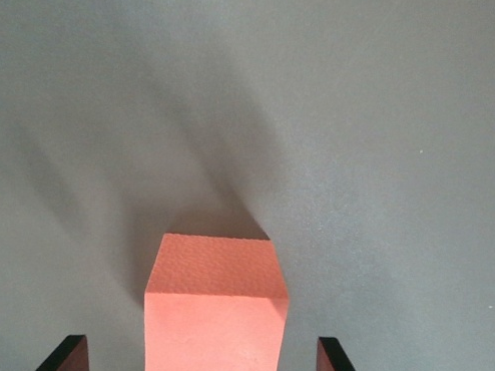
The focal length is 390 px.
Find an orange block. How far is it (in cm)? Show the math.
Pixel: (215, 292)
Endpoints: (144, 317), (284, 326)
Size in pixels = √((284 − 144)² + (326 − 317)²) = 140 px
True size ≈ 6.0 cm
Depth = focal length × true size / size in pixels = 390 × 6.0 / 140 = 16.7 cm
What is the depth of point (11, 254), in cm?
21.7
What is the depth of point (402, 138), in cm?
20.1
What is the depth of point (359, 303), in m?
0.234
